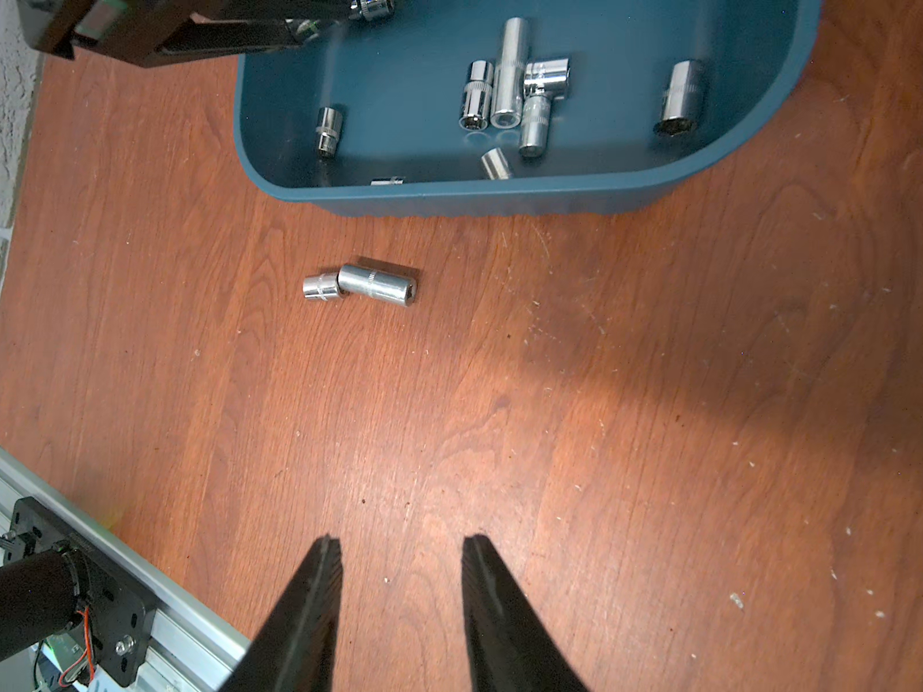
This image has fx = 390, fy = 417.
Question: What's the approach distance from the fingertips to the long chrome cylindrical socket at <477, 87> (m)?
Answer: About 0.186 metres.

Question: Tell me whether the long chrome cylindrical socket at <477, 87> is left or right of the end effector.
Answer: Right.

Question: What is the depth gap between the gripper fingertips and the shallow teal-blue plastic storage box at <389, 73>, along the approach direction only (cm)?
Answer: About 23.1 centimetres.

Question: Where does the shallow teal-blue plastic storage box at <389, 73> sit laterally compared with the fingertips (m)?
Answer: Left 0.015 metres.

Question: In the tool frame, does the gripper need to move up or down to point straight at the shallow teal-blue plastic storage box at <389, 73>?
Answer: Up.

